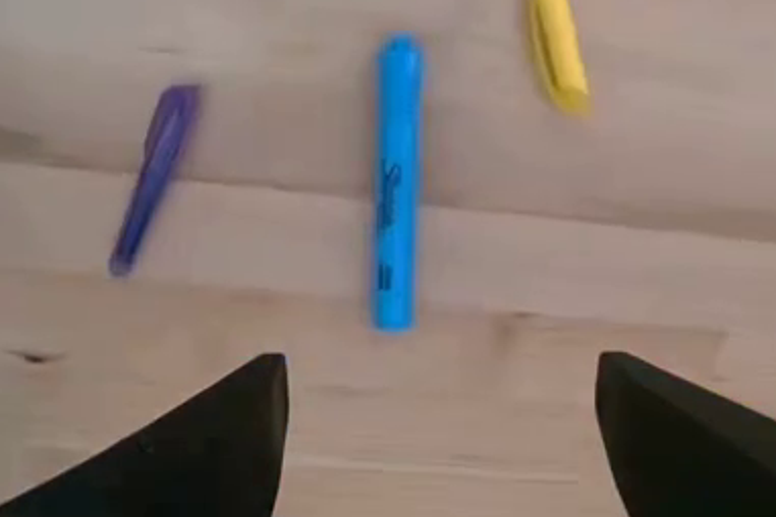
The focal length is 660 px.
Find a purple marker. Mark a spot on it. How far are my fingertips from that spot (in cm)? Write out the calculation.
Where the fingertips would meet: pixel (449, 388), depth: about 11.0 cm
Purple marker: pixel (153, 180), depth: about 26.5 cm
Ahead = object depth - fingertip depth = 26.5 - 11.0 = 15.5 cm
Right of the fingertips: about -10.5 cm
Down from the fingertips: about -5.6 cm
Straight-line distance = sqrt(ahead^2 + right^2 + down^2) = sqrt(15.5^2 + (-10.5)^2 + (-5.6)^2) = 19.5 cm
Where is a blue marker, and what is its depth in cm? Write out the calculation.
Pixel: (398, 182)
Edge pixels: (394, 331), (399, 35)
Span in the image = sqrt((399 - 394)^2 + (331 - 35)^2) = 296 px
Actual span: about 12.1 cm
Depth = focal length * actual span / span in the image = 660 * 12.1 / 296 = 27.0 cm
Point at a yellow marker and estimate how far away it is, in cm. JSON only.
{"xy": [546, 3], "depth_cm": 24.9}
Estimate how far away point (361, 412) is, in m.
0.320
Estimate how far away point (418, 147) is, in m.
0.266
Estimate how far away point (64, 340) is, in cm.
29.6
